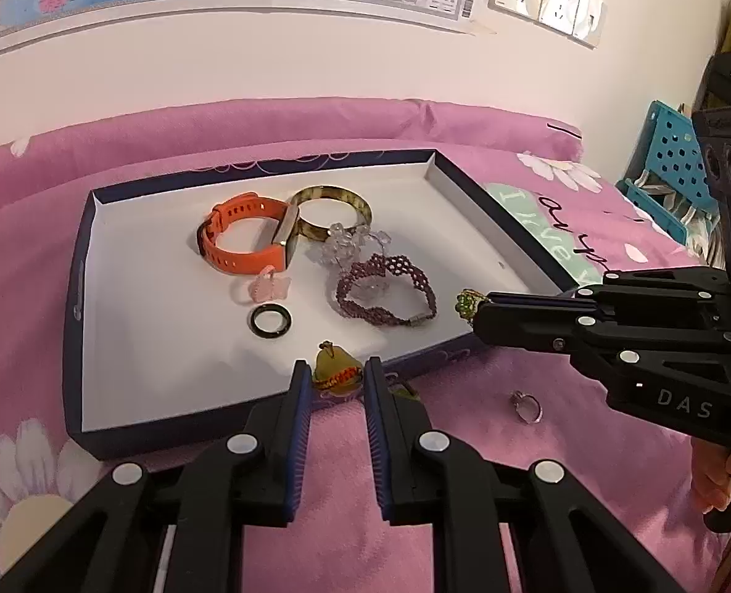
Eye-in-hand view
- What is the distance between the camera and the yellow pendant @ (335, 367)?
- 4.9 in
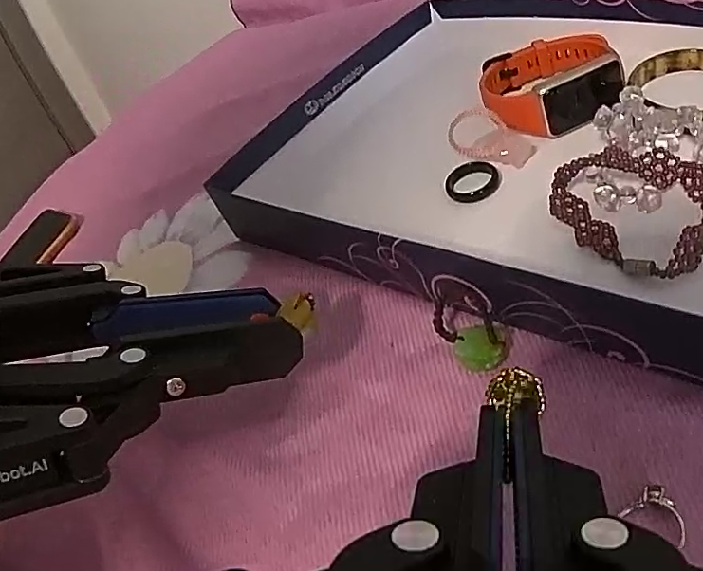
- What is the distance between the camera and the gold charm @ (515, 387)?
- 4.8 in
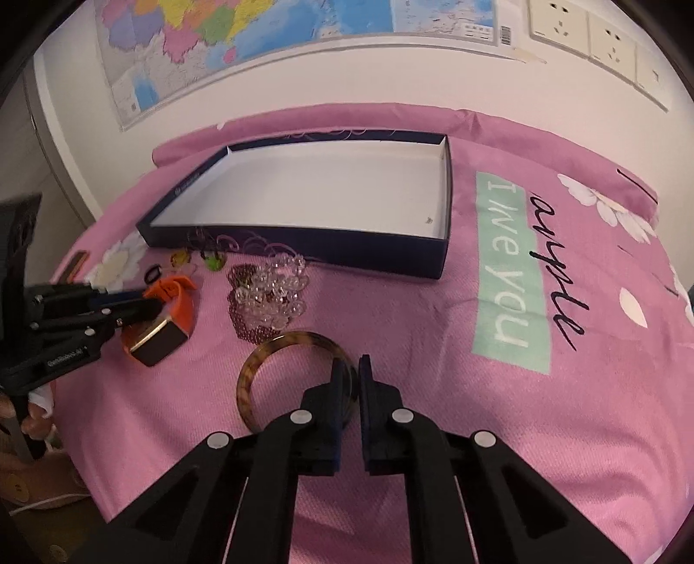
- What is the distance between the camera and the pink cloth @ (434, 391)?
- 4.5 in
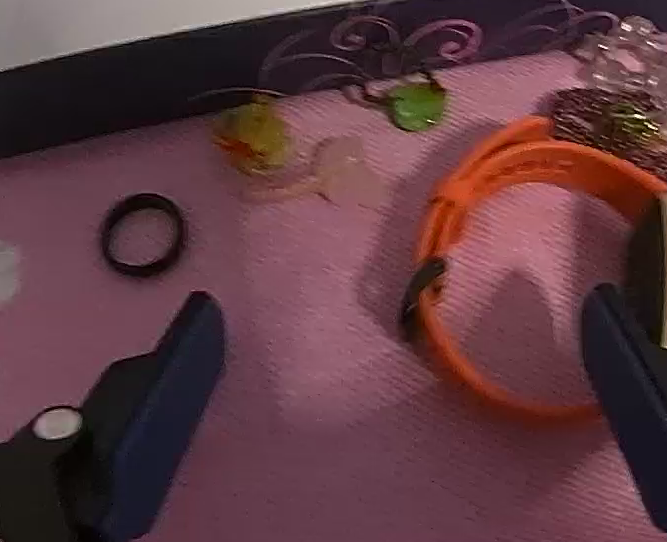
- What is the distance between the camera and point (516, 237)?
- 5.6 in
